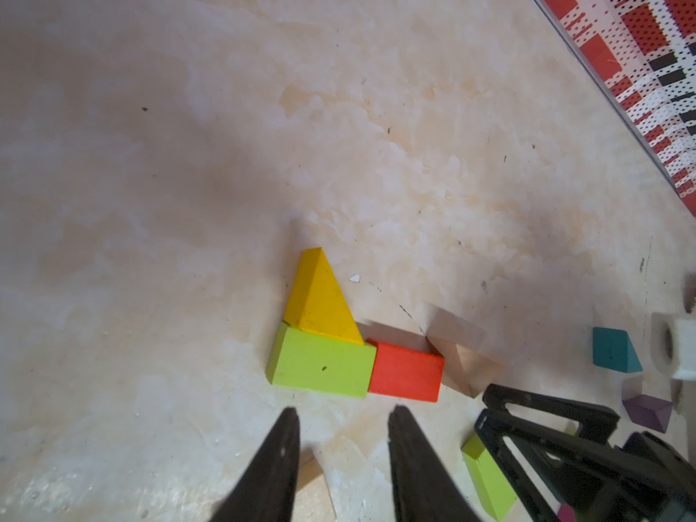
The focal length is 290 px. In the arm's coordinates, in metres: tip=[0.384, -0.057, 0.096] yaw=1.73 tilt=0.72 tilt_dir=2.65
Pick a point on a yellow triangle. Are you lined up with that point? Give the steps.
Yellow triangle: pixel (322, 299)
Spot straight below the gripper: (281, 370)
Gap right in the image: about 0.016 m
Gap up in the image: about 0.036 m
Image right, in the arm's axes = (cos(yaw), sin(yaw)) = (cos(1.73), sin(1.73)) = (-0.159, 0.987)
Image up, in the arm's axes = (-sin(yaw), cos(yaw)) = (-0.987, -0.159)
Move = gap right * image right + gap up * image up = 0.016 * (-0.159, 0.987) + 0.036 * (-0.987, -0.159) = (-0.038, 0.010) m
Goal = tip + move = (0.384, -0.057) + (-0.038, 0.010) = (0.346, -0.047) m
Distance to move = sqrt((-0.038)^2 + 0.010^2) = 0.039 m
Lined up (within 0.02 m)? 0.039 >= 0.02, so no
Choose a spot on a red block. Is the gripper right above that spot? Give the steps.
Red block: pixel (406, 373)
Spot straight below the gripper: (281, 370)
Gap right in the image: about 0.083 m
Gap up in the image: about -0.011 m
Image right, in the arm's axes = (cos(yaw), sin(yaw)) = (cos(1.73), sin(1.73)) = (-0.159, 0.987)
Image up, in the arm's axes = (-sin(yaw), cos(yaw)) = (-0.987, -0.159)
Move = gap right * image right + gap up * image up = 0.083 * (-0.159, 0.987) + (-0.011) * (-0.987, -0.159) = (-0.002, 0.084) m
Goal = tip + move = (0.384, -0.057) + (-0.002, 0.084) = (0.382, 0.027) m
Distance to move = sqrt((-0.002)^2 + 0.084^2) = 0.084 m
Lined up (within 0.02 m)? 0.084 >= 0.02, so no
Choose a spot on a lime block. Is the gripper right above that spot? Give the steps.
Lime block: pixel (322, 368)
Spot straight below the gripper: (281, 370)
Gap right in the image: about 0.023 m
Gap up in the image: about -0.002 m
Image right, in the arm's axes = (cos(yaw), sin(yaw)) = (cos(1.73), sin(1.73)) = (-0.159, 0.987)
Image up, in the arm's axes = (-sin(yaw), cos(yaw)) = (-0.987, -0.159)
Move = gap right * image right + gap up * image up = 0.023 * (-0.159, 0.987) + (-0.002) * (-0.987, -0.159) = (-0.002, 0.023) m
Goal = tip + move = (0.384, -0.057) + (-0.002, 0.023) = (0.382, -0.034) m
Distance to move = sqrt((-0.002)^2 + 0.023^2) = 0.023 m
Lined up (within 0.02 m)? 0.023 >= 0.02, so no
